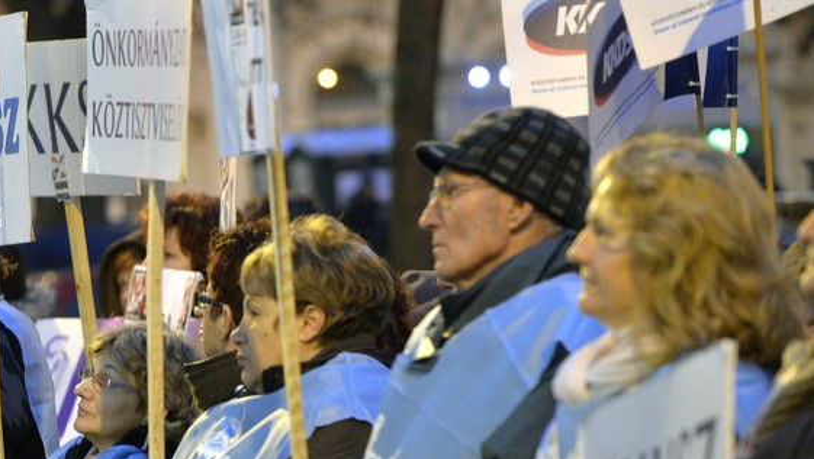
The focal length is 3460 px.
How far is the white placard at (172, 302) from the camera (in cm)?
1155.9
